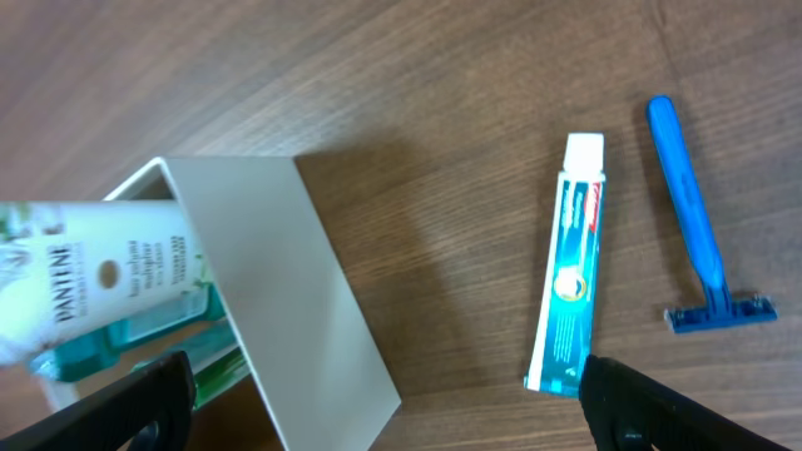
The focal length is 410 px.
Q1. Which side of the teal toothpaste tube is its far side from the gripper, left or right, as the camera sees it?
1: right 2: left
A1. 1: right

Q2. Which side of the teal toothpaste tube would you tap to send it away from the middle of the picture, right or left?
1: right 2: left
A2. 2: left

